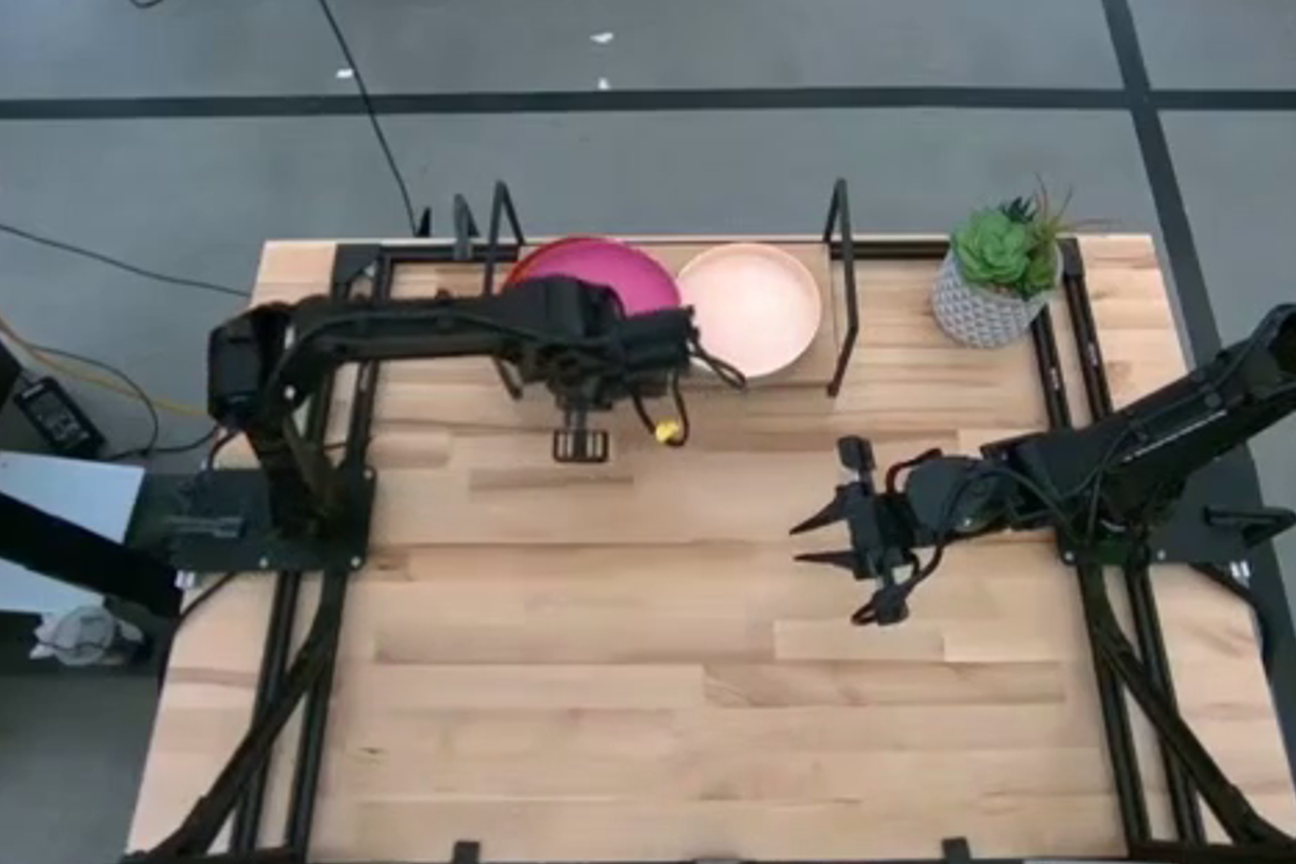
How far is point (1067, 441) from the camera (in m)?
0.770
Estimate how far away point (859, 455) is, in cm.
85.5
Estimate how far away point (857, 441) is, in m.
0.859
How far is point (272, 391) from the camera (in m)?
0.669
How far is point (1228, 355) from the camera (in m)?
0.701
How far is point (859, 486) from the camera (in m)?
0.855
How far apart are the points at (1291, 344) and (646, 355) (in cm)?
53.8
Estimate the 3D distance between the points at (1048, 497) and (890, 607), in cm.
17.4
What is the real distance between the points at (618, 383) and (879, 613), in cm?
32.7
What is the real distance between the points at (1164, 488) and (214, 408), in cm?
86.6
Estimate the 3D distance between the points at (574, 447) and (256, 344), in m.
0.304
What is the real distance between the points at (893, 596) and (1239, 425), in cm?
34.5
